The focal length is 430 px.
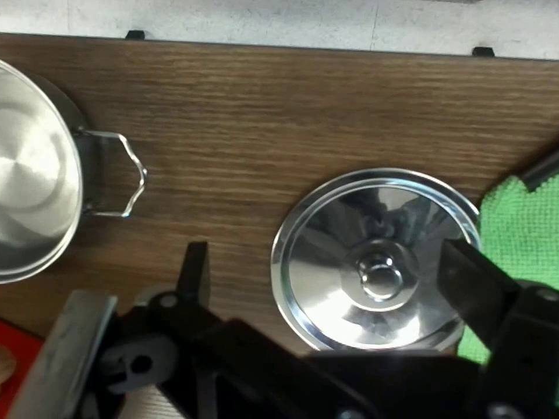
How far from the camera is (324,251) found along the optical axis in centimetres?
20.2

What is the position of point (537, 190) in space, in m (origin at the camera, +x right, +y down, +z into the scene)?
(0.108, -0.008, 0.187)

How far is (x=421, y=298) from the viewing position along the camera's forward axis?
0.202 metres

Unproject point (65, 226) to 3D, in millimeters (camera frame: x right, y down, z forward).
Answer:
(-108, 8, 210)

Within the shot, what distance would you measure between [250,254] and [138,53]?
10.6cm

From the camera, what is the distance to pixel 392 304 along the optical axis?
0.667ft

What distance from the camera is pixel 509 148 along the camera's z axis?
0.188 metres

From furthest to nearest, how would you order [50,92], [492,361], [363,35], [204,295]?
1. [363,35]
2. [50,92]
3. [204,295]
4. [492,361]

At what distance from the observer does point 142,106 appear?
0.193 meters

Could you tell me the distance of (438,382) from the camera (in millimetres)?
92

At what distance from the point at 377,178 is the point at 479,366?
4.20 inches

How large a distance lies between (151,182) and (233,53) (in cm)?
7.2

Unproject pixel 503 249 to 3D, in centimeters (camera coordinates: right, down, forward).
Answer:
(9.6, 1.7, 19.0)

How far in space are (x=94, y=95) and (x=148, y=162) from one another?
3.9 centimetres

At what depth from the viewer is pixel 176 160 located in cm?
19.9

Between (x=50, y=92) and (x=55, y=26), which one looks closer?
(x=50, y=92)

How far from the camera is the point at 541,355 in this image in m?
0.093

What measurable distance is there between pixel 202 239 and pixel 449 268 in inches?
4.40

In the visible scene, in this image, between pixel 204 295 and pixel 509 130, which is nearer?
pixel 204 295

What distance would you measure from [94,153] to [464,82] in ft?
0.548

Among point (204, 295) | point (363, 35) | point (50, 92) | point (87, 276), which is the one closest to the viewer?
point (204, 295)

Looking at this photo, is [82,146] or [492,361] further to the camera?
[82,146]

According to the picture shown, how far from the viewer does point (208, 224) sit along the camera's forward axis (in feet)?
0.679
